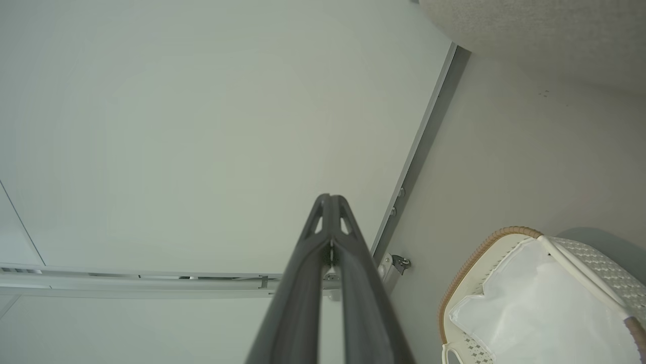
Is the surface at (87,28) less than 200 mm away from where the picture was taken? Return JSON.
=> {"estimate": false}
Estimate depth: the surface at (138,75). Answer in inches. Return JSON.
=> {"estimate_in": 22.1}
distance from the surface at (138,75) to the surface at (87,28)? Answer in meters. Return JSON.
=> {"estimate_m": 0.126}
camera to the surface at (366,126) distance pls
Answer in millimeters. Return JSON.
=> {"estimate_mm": 697}
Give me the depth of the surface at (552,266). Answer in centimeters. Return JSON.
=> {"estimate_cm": 37.4}
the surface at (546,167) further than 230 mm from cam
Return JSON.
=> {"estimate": true}
